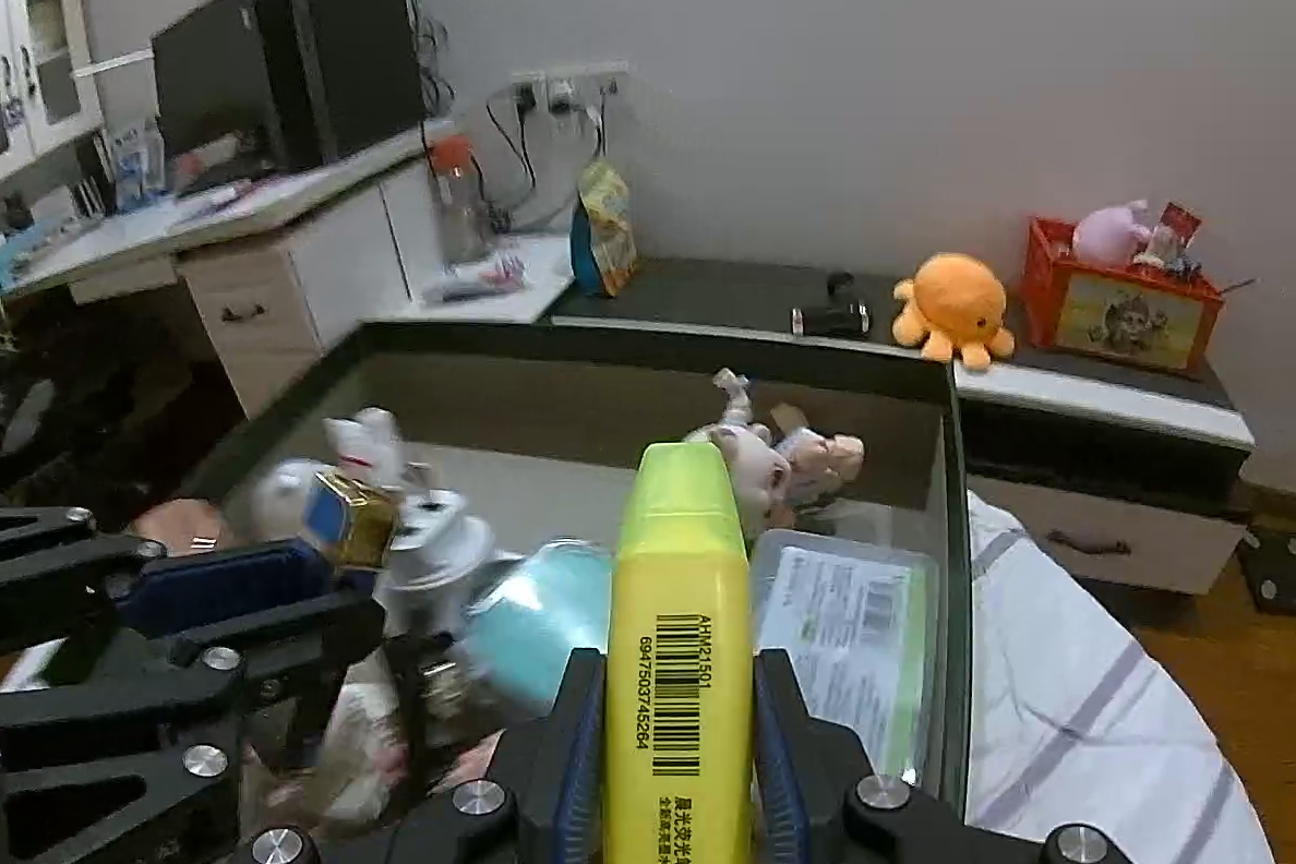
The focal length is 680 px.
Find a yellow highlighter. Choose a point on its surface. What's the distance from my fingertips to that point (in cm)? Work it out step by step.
Where the fingertips would meet: pixel (677, 688), depth ~ 12.9 cm
Yellow highlighter: pixel (683, 683), depth ~ 10.4 cm
Forward = object depth - fingertip depth = 10.4 - 12.9 = -2.5 cm
Right of the fingertips ~ 0.1 cm
Down from the fingertips ~ -0.8 cm
Total distance = sqrt(forward**2 + right**2 + down**2) = sqrt((-2.5)**2 + 0.1**2 + (-0.8)**2) = 2.6 cm
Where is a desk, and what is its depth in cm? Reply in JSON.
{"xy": [252, 247], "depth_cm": 82.5}
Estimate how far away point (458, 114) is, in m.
1.137
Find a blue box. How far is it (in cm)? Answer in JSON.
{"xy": [345, 519], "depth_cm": 15.0}
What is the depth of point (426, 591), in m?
0.180
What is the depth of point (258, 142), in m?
1.162
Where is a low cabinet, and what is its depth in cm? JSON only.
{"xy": [1103, 410], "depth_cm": 80.1}
